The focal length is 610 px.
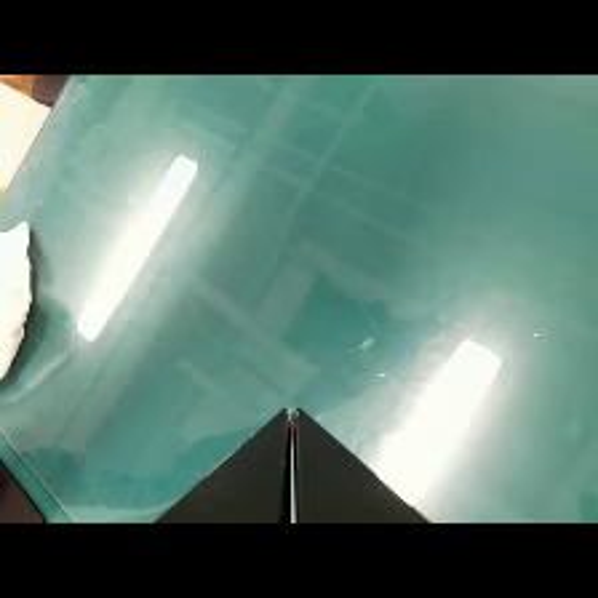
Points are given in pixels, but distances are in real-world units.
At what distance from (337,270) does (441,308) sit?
99 mm

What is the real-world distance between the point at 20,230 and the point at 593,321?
664 mm

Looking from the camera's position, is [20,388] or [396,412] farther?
[20,388]

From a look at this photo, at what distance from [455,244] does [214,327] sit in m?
0.23

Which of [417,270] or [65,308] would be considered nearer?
[417,270]

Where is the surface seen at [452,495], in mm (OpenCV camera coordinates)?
(138, 117, 438)

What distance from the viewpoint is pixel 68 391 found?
67.8cm

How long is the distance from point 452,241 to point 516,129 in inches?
3.84

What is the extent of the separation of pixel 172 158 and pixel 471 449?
1.444 ft

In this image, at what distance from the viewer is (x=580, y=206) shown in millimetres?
435

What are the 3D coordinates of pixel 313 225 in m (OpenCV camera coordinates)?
(0.049, -0.097, 0.554)

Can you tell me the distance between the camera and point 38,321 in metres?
0.73

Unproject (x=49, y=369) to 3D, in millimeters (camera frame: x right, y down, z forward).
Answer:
(-241, 43, 703)

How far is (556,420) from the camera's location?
1.351 ft

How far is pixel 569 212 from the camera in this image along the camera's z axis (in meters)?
0.44

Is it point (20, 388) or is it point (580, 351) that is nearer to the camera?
point (580, 351)

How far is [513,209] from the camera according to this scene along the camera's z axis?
460 mm

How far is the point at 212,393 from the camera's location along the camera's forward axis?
57.2cm

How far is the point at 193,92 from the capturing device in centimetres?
68.1

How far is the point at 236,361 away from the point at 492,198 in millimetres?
257

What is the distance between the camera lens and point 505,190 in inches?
18.35
